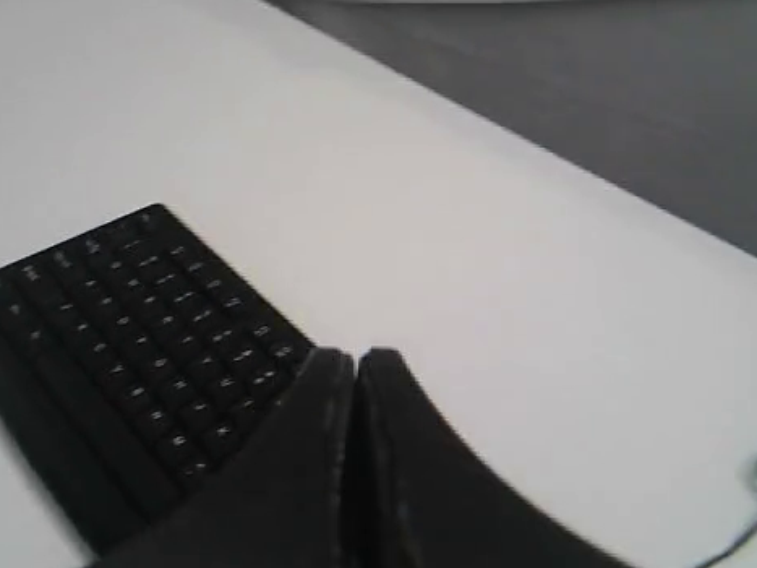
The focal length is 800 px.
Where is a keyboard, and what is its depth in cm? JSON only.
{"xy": [130, 362], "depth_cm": 42.7}
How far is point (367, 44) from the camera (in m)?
1.30
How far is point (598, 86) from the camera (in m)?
1.03
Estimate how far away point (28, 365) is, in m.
0.42
